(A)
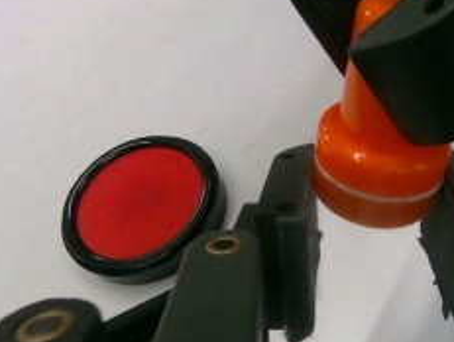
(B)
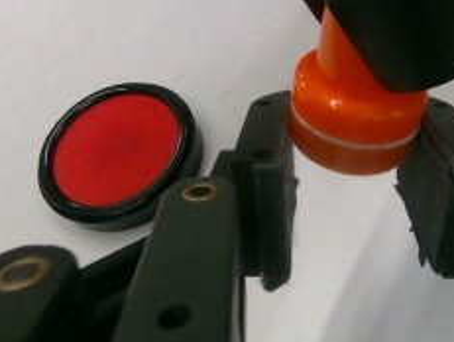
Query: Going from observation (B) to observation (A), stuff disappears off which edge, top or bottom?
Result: bottom
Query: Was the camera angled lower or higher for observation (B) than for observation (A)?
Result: lower
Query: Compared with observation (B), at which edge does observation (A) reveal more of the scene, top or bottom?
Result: top
